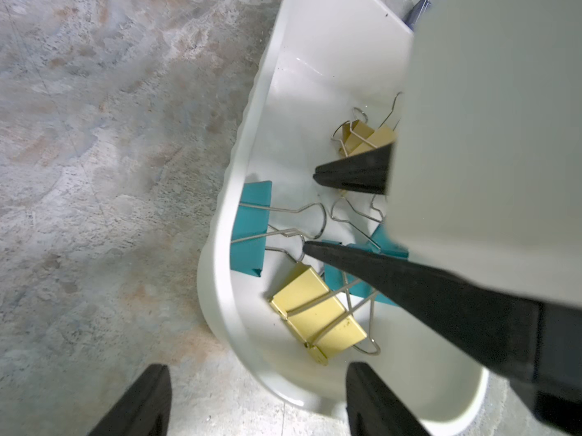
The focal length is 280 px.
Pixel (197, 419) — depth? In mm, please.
From where the picture was taken, pixel (197, 419) is about 128 millimetres away.
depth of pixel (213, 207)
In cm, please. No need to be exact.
The distance between the lens and pixel (213, 207) is 16 centimetres.
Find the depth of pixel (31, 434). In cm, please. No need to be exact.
The range from the camera to pixel (31, 434) is 9 centimetres.
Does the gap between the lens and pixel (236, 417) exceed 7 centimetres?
yes
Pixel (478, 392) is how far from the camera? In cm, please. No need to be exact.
Pixel (478, 392) sits 15 centimetres from the camera.
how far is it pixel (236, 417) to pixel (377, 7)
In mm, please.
From pixel (236, 417) to pixel (377, 7) it is 276 millimetres.
